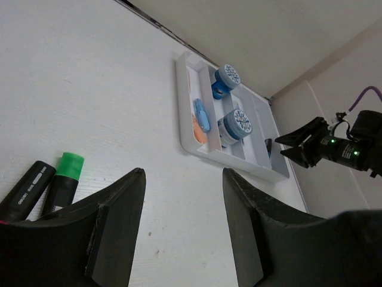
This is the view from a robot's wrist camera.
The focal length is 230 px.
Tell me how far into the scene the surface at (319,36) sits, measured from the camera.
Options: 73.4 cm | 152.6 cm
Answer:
73.4 cm
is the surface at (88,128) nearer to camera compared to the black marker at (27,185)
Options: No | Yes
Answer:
No
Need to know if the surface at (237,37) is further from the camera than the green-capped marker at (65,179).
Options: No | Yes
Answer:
Yes
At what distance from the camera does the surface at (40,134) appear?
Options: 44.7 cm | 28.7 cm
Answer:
28.7 cm
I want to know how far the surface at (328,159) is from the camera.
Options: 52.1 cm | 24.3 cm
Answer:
52.1 cm
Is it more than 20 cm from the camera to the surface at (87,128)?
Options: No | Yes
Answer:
Yes
